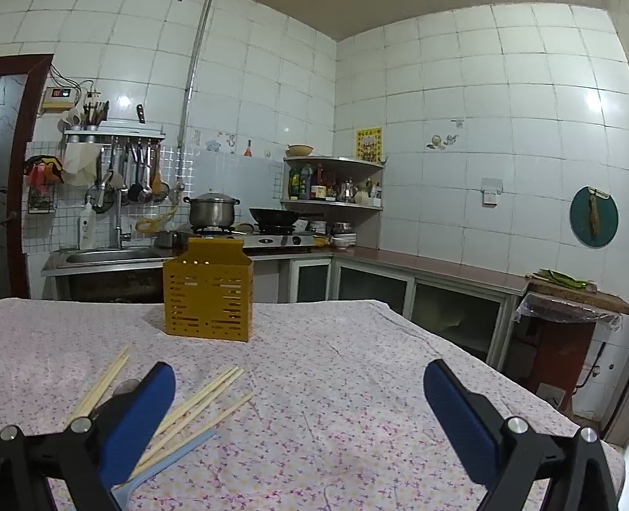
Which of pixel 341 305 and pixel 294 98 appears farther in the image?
pixel 294 98

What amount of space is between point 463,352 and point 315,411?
11.96 inches

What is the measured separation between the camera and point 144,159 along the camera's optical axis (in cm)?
140.6

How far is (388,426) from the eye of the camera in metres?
0.282

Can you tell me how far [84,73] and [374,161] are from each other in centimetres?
213.6

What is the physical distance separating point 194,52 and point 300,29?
3.600 ft

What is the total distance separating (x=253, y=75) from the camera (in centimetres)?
189.7

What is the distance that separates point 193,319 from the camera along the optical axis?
480 mm

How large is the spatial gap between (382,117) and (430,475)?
2.413m

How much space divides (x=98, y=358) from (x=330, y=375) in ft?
1.139

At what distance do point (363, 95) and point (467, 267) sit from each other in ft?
5.363

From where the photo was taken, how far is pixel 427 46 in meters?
1.810

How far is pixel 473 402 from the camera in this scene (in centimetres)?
7.3

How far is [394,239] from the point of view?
218.7 cm

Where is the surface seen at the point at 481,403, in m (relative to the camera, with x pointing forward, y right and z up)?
(0.072, 0.051, -0.043)

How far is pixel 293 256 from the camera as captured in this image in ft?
5.265

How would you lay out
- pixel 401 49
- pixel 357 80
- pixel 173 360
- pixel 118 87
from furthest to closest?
pixel 357 80
pixel 401 49
pixel 118 87
pixel 173 360

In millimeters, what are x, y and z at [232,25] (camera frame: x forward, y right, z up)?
(1671, -567, 1714)

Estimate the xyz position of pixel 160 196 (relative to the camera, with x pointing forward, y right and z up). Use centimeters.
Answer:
(152.9, -86.7, 34.6)

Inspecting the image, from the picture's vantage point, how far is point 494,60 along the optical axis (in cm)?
147.1

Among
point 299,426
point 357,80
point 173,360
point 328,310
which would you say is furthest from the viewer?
point 357,80

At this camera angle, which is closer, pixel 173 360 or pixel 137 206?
pixel 173 360

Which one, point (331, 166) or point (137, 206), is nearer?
point (137, 206)
